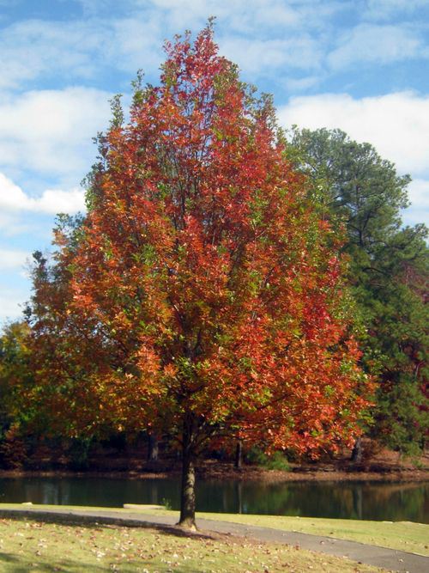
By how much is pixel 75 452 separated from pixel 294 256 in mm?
37642

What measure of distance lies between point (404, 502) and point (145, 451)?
25597 millimetres

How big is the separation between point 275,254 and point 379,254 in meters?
30.1

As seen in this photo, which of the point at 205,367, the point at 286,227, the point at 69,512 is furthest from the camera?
the point at 69,512

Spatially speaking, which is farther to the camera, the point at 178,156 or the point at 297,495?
the point at 297,495

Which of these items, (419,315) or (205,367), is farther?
(419,315)

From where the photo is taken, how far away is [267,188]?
14703 millimetres

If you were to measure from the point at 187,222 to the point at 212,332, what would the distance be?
92.5 inches

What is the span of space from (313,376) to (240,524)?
7387mm

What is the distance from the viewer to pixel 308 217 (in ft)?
49.8

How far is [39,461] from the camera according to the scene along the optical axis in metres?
48.3

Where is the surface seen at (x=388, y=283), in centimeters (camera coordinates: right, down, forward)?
(1126, -22, 4247)

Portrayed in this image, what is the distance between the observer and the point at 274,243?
14.7 metres

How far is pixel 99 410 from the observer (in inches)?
533

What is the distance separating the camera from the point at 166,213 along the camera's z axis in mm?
14883

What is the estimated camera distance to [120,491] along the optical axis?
3538 cm

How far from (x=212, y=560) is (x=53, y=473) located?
37.4m

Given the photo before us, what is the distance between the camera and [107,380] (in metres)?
13.0

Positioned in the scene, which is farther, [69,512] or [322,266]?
[69,512]

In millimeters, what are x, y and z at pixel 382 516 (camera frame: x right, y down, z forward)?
(6924, 9491, 27047)

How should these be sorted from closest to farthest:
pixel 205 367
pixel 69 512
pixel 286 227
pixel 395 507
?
1. pixel 205 367
2. pixel 286 227
3. pixel 69 512
4. pixel 395 507

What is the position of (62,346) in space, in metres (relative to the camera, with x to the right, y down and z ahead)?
(-3.34, 1.32, 14.37)

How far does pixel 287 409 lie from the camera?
43.0 ft
